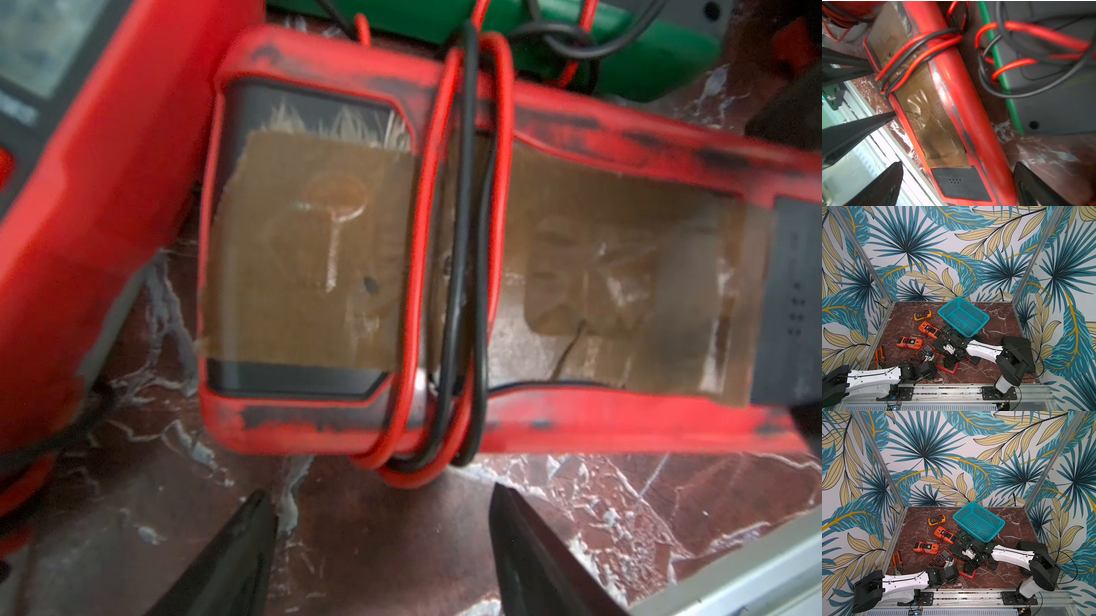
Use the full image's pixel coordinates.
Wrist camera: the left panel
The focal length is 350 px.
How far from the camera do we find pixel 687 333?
9.7 cm

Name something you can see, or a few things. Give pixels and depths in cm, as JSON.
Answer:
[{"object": "red taped multimeter", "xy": [316, 265], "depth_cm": 6.9}]

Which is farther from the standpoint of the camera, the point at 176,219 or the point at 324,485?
the point at 324,485

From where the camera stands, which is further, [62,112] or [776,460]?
[776,460]

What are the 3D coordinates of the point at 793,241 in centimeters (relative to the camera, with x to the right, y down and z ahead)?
(10.3, -1.7, 10.4)

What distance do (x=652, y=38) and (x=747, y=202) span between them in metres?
0.05

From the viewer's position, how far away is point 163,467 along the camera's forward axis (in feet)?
0.33

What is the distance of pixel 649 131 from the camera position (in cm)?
8.9

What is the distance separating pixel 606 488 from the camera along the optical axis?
13.6cm

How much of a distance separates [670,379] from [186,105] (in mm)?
129

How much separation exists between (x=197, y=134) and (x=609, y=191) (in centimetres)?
9.7

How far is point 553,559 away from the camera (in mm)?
69

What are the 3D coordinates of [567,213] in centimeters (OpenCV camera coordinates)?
(3.6, -2.0, 8.4)

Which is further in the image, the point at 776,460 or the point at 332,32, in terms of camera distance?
the point at 776,460

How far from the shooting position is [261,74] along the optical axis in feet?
0.21

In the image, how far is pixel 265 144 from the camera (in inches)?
2.59

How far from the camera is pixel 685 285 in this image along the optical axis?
96 millimetres

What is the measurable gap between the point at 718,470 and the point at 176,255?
0.21 meters
